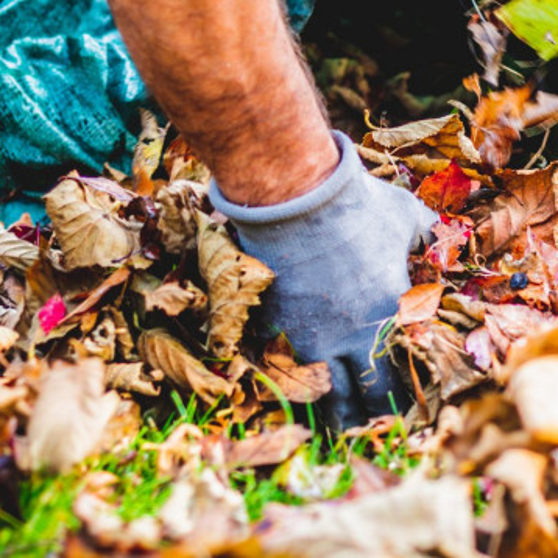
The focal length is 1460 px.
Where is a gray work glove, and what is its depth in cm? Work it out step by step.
Pixel: (339, 276)
Opposite edges: (335, 136), (357, 424)
Span in pixels = sqrt((357 - 335)^2 + (424 - 136)^2) = 289 px
Physical span: about 18.6 cm
Depth = focal length * physical span / span in pixels = 1460 * 18.6 / 289 = 94.0 cm
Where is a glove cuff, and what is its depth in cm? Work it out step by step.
Pixel: (298, 203)
Opposite edges: (229, 218), (363, 165)
Span in pixels = sqrt((363 - 229)^2 + (218 - 165)^2) = 144 px
Physical span: about 9.0 cm
Depth = focal length * physical span / span in pixels = 1460 * 9.0 / 144 = 91.2 cm
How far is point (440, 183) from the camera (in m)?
1.070
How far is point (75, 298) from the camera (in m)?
0.966
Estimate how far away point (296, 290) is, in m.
0.932
